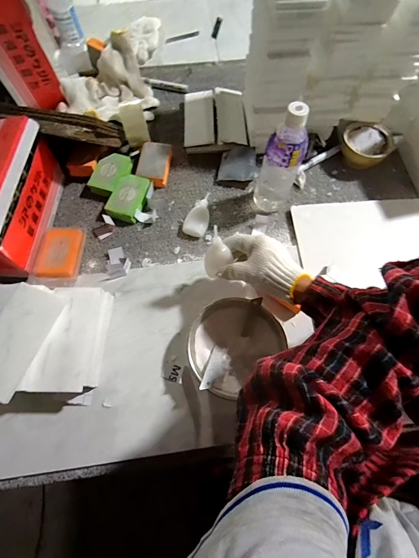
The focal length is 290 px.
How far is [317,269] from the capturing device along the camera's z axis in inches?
20.78

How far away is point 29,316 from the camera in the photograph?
413 mm

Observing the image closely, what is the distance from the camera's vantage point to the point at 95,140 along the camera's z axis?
544mm

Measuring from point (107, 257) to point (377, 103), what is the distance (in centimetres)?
61.6

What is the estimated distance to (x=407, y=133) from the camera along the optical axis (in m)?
0.63

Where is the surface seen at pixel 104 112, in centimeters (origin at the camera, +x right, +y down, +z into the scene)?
(-23.1, -36.5, 63.6)

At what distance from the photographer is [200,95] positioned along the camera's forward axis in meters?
0.68

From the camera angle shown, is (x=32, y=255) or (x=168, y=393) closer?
(x=168, y=393)

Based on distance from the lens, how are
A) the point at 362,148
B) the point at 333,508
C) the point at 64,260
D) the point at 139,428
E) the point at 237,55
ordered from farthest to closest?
the point at 237,55 → the point at 362,148 → the point at 64,260 → the point at 139,428 → the point at 333,508

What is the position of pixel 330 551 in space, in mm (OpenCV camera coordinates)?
(63, 143, 153)

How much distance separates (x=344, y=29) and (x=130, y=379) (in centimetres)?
63.0

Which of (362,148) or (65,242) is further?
(362,148)

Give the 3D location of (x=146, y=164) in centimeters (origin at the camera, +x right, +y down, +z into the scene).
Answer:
(-13.1, -23.7, 60.3)

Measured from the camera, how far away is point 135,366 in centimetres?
46.7

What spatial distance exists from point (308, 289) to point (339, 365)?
144 mm

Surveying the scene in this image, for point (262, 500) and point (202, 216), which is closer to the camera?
point (262, 500)

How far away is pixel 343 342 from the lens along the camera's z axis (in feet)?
0.75

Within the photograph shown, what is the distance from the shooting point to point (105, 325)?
0.48 metres

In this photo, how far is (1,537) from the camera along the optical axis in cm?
108.4

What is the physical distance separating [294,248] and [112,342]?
368 mm

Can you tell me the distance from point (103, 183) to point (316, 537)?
1.973ft

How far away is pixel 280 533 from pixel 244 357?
30.6cm

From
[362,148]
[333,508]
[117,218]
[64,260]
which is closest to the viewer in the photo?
[333,508]
